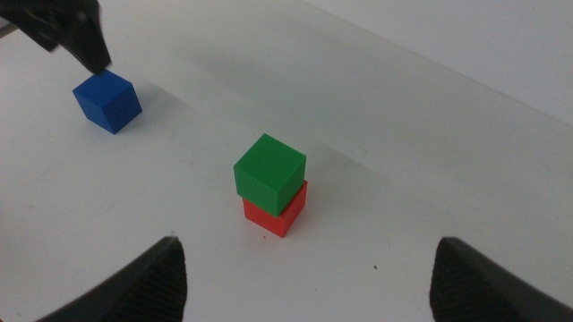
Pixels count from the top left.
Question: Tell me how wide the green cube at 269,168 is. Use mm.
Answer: 66 mm

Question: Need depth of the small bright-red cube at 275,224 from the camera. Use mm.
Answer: 428 mm

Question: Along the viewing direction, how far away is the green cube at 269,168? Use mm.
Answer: 374 mm

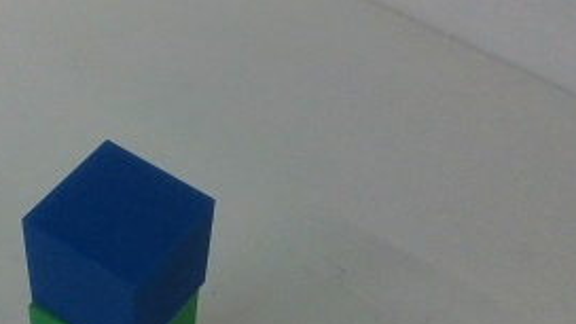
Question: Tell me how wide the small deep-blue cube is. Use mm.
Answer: 67 mm

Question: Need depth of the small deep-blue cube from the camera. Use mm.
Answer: 337 mm

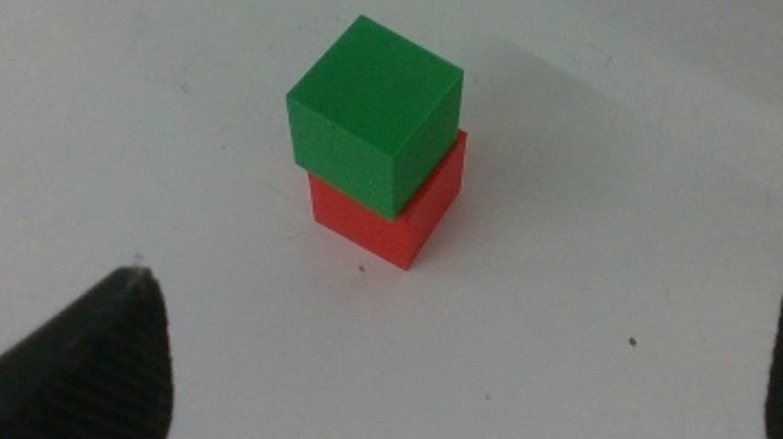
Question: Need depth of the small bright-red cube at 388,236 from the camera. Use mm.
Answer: 429 mm

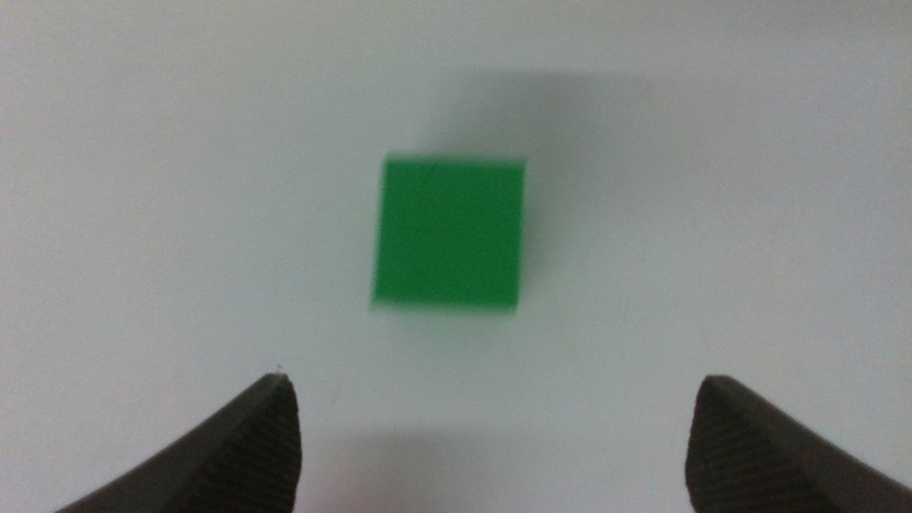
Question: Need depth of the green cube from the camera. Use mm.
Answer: 211 mm

